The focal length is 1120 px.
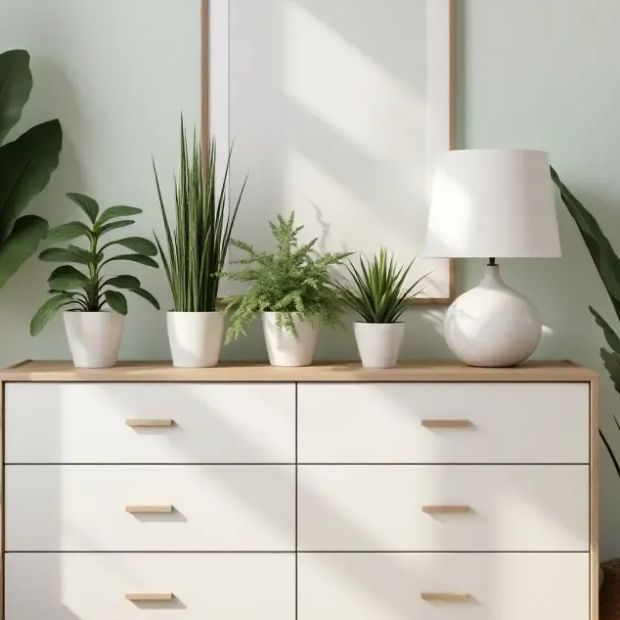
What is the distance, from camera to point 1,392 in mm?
2614

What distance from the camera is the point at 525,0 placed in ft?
9.99

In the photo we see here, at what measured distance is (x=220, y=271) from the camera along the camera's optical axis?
278 centimetres

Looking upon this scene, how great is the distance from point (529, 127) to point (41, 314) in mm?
1400

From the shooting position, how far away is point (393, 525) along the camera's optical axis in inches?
105

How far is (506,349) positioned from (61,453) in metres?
1.10

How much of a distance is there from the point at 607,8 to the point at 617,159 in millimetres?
417

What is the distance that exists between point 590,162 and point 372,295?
767 mm

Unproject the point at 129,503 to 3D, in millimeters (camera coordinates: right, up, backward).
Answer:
(-425, -454, -2635)

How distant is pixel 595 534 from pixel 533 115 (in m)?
1.13

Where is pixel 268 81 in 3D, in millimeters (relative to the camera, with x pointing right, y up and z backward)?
(-113, 623, -3017)

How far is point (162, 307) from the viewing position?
3034mm

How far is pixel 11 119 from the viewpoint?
9.37 ft

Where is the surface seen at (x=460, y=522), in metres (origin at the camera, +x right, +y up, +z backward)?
(0.35, -0.50, -2.66)

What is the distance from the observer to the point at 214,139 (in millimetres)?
3012

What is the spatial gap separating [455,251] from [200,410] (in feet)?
2.38

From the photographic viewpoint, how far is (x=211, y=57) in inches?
118

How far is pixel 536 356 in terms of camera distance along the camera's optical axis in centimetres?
308
